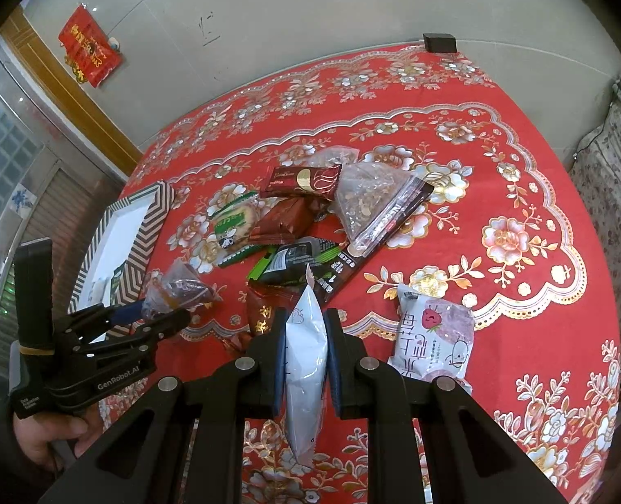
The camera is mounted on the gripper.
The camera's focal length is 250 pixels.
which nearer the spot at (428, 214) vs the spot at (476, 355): The spot at (476, 355)
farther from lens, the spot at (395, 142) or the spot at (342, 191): The spot at (395, 142)
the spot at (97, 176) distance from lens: 57.6 cm
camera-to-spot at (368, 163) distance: 20.5 cm
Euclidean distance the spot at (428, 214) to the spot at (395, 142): 10.6 cm
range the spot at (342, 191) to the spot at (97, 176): 83.6 cm
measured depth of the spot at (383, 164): 20.5 cm
